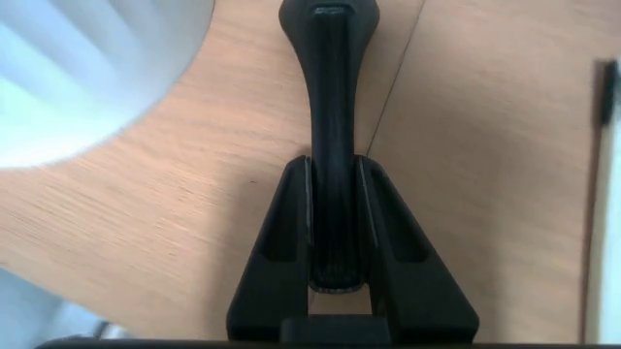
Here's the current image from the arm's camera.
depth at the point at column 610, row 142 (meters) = 0.146
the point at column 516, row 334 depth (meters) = 0.132
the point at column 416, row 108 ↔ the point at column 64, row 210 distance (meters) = 0.180
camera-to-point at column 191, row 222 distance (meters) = 0.148
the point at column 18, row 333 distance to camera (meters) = 0.140
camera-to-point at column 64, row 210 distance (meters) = 0.151
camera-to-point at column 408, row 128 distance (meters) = 0.159
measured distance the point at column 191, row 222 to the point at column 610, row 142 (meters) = 0.198
